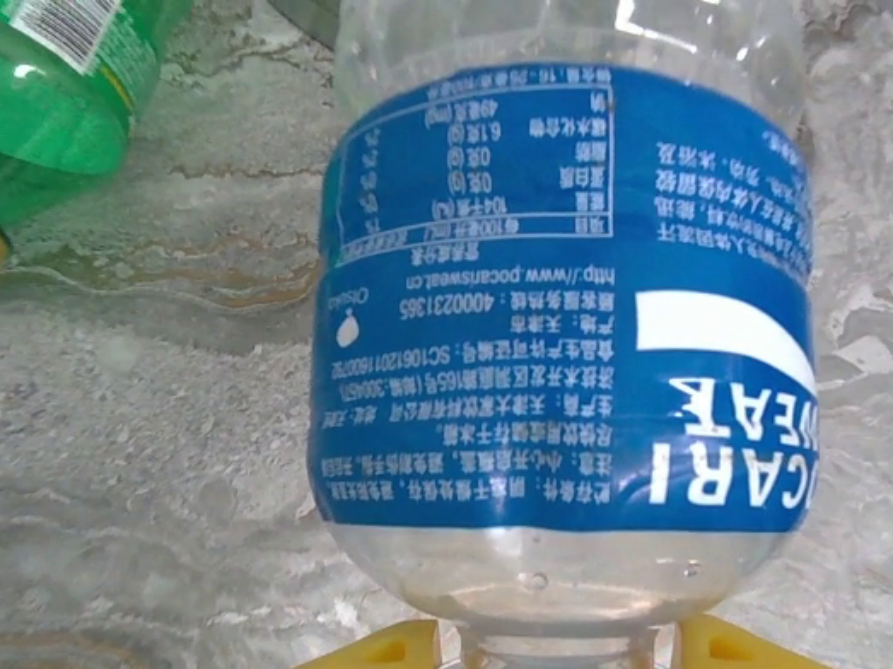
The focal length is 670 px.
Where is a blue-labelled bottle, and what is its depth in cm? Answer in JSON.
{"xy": [564, 439], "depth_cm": 6.1}
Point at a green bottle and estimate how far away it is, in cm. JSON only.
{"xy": [72, 63], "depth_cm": 17.5}
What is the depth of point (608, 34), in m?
0.066
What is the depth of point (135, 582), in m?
0.185
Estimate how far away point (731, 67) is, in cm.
7.1
